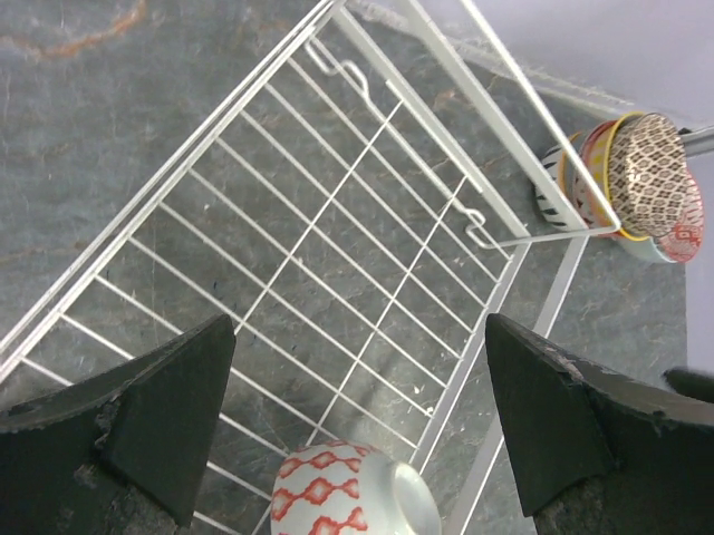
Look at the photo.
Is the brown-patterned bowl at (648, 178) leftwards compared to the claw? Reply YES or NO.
NO

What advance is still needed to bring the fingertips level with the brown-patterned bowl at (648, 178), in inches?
9

